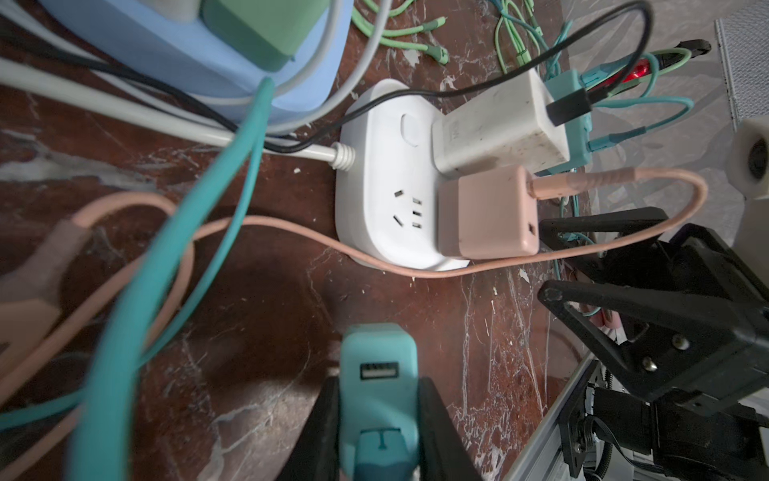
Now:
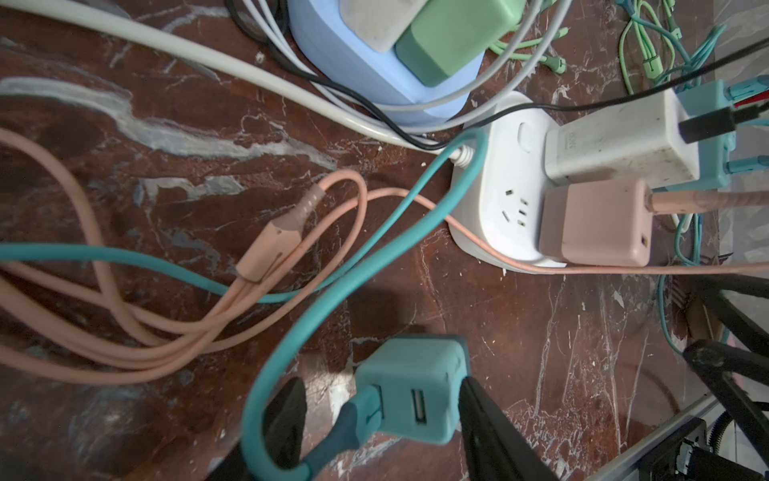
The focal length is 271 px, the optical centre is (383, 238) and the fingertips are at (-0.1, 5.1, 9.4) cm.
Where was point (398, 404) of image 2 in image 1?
out of view
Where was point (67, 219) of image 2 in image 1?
out of view
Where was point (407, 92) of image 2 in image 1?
[237, 79]
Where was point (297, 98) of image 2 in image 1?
[58, 93]
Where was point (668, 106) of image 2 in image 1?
[534, 88]
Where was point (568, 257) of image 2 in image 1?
[468, 255]
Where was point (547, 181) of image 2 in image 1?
[439, 175]
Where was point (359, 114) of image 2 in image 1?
[181, 113]
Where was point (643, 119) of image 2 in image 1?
[514, 103]
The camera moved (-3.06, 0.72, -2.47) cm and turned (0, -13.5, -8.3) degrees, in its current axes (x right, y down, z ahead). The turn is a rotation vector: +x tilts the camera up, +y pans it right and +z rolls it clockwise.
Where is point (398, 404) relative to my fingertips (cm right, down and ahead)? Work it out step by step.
Match in image 1: out of view, so can't triangulate
Depth by eye ~ 10.3 cm
Right of the camera ~ 0.6 cm
Down from the camera ~ 5.9 cm
From the fingertips = (right, down, depth) - fingertips = (0.6, 5.9, 10.3) - (-0.1, 5.1, 9.4) = (0.7, 0.8, 0.9) cm
If I closed now, would that point be between the fingertips? maybe
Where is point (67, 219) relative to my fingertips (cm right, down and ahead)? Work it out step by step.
Match in image 1: out of view, so can't triangulate
Depth by eye ~ 9.2 cm
Right of the camera = (x - centre x) * depth / focal length = (67 - 383) * 9.2 / 271 = -10.7 cm
Down from the camera = (y - centre y) * depth / focal length = (219 - 238) * 9.2 / 271 = -0.6 cm
From the fingertips = (right, down, depth) - fingertips = (-10.7, -0.6, 9.2) - (-0.1, 5.1, 9.4) = (-10.6, -5.7, -0.2) cm
If I closed now, would that point be between the fingertips? no
